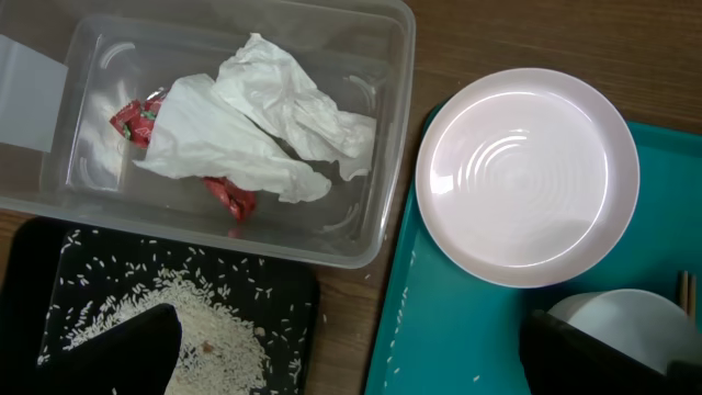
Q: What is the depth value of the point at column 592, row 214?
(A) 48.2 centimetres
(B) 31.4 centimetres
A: B
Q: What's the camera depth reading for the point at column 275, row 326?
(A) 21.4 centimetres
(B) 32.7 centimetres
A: B
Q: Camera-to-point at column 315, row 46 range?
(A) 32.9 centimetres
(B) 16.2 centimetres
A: A
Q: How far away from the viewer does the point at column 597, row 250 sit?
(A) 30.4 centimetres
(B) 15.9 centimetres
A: A
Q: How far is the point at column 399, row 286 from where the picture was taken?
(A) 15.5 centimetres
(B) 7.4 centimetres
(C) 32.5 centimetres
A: C
